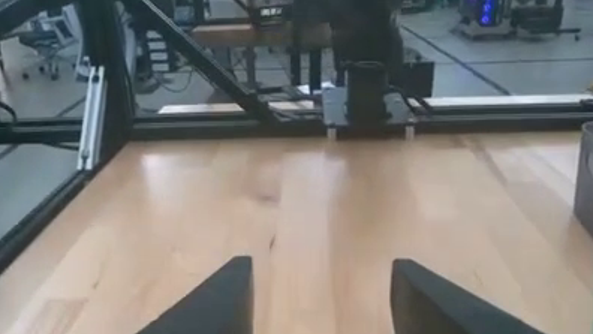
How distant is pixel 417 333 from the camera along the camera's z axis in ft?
0.298

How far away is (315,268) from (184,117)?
0.414 meters

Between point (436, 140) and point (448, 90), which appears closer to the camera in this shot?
point (436, 140)

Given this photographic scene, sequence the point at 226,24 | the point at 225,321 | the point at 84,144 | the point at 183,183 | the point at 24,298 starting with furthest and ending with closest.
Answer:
the point at 226,24 → the point at 84,144 → the point at 183,183 → the point at 24,298 → the point at 225,321

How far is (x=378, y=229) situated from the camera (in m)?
0.456

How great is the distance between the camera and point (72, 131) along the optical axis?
708mm

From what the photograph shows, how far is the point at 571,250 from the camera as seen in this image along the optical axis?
412mm

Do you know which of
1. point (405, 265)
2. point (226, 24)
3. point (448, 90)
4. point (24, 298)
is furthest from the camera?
point (448, 90)

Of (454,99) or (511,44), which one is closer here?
(454,99)

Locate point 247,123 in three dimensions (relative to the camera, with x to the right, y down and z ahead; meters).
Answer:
(-0.070, -0.061, 0.703)

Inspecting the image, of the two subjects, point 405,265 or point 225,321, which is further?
point 405,265

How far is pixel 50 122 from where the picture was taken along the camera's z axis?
2.415 ft

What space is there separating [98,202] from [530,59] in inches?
178.52

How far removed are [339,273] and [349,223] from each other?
0.082 m

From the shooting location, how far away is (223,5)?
2.044 m

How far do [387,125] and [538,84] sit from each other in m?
3.443

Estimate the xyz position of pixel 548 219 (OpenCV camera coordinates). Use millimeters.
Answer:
(239, 50, 465)

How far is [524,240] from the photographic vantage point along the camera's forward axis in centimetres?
43.2

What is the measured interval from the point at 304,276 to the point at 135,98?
43.9 centimetres

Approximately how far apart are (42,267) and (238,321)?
39.9 cm

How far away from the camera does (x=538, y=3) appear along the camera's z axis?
5.110m

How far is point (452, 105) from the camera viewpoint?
76.1 centimetres

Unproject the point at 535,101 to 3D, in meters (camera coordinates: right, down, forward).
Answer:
(0.367, -0.100, 0.768)
